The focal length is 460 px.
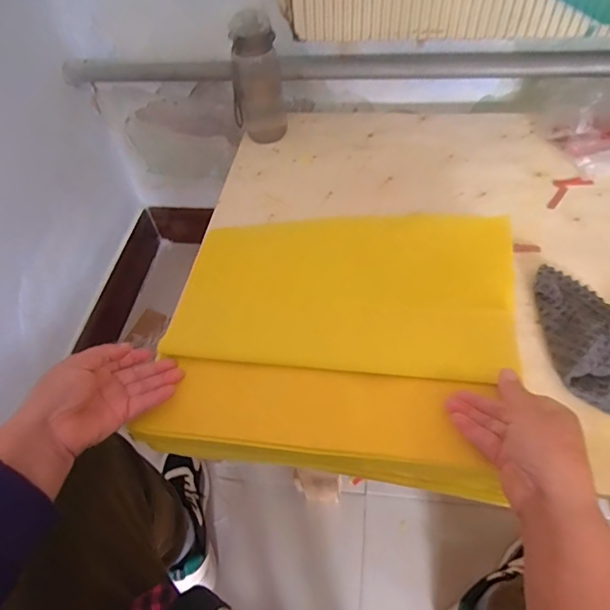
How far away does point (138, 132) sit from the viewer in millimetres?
1053

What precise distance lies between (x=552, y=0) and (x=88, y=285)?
0.981 m

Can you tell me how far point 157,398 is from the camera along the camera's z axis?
444 mm

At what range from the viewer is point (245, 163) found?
78.5 cm

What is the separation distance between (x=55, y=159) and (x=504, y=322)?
0.778 m

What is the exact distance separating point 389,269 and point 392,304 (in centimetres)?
4.3

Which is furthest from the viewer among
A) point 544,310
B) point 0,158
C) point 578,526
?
point 0,158

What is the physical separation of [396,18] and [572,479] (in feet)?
2.253

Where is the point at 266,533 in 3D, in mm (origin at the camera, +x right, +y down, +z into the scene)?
(-68, 408, 823)

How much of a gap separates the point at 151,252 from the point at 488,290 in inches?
38.40

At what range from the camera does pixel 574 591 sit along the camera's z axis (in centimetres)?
26.8

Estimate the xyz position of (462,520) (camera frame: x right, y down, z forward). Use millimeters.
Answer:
(266, 363, 776)

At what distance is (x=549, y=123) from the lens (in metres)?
0.743

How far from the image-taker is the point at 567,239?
61.9cm

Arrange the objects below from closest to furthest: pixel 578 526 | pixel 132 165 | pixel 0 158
pixel 578 526 → pixel 0 158 → pixel 132 165

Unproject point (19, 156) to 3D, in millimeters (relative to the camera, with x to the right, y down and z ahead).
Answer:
(-449, -234, 729)

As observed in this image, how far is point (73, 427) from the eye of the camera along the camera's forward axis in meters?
0.384

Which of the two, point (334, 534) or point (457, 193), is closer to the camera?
point (457, 193)

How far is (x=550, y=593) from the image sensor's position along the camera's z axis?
279 millimetres

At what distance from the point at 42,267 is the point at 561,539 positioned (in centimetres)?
92.8

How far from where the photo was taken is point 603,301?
0.548 m

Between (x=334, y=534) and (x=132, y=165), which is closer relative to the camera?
(x=334, y=534)
